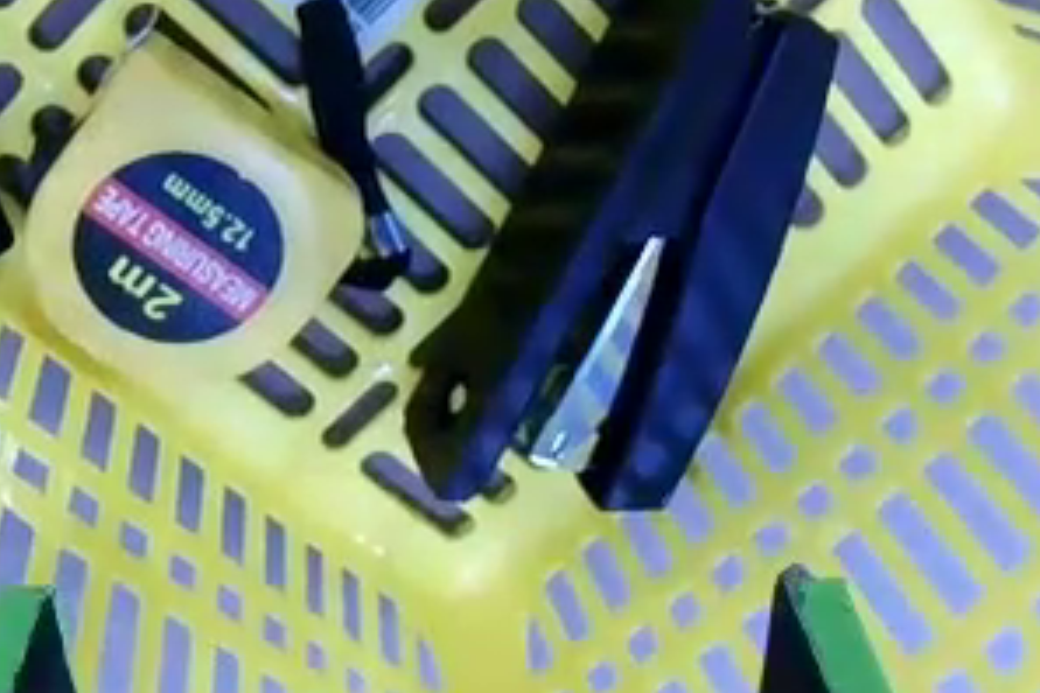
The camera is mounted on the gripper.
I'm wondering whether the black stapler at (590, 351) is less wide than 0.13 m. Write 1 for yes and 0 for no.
1

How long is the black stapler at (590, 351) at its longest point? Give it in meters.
Around 0.104 m, longest side.

